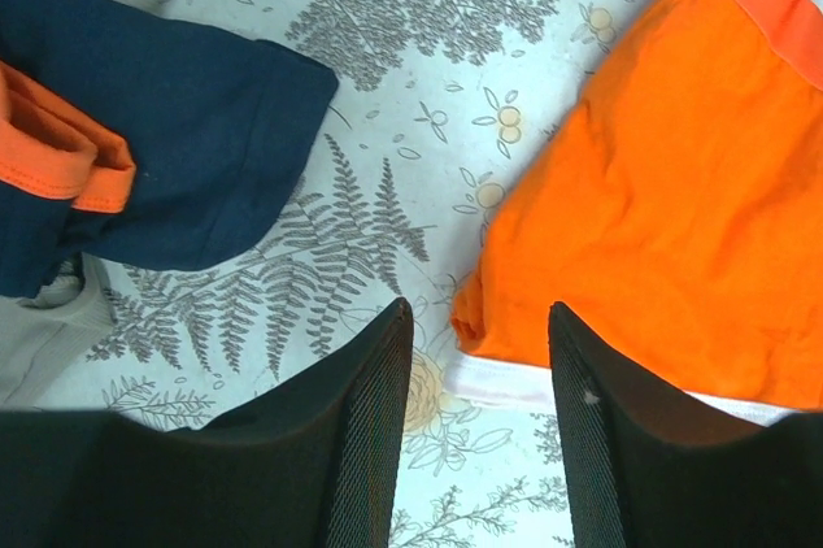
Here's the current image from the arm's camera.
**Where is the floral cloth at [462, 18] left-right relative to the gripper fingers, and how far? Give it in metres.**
0.011 metres to the left.

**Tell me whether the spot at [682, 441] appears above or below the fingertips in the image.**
The spot at [682, 441] appears below the fingertips in the image.

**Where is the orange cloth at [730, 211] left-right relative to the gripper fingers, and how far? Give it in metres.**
0.104 metres to the right.

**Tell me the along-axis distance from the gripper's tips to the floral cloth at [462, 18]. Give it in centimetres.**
Approx. 15.6 centimetres.

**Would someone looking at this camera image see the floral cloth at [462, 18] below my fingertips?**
No.

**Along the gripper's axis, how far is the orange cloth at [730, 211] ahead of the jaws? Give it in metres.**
Still 0.082 metres.

